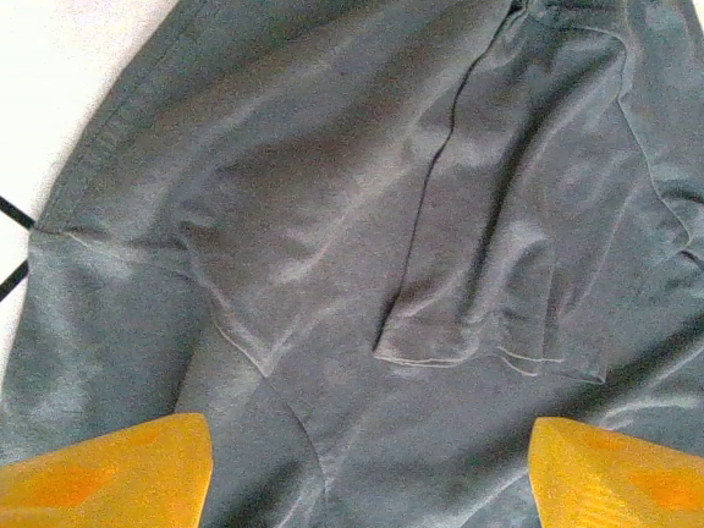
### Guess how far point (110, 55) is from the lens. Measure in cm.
17.4

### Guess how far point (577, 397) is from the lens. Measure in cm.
30.4

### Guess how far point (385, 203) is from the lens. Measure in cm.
22.8

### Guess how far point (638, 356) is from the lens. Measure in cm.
32.4

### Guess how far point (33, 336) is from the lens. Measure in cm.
17.8

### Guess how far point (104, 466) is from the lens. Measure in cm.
7.2

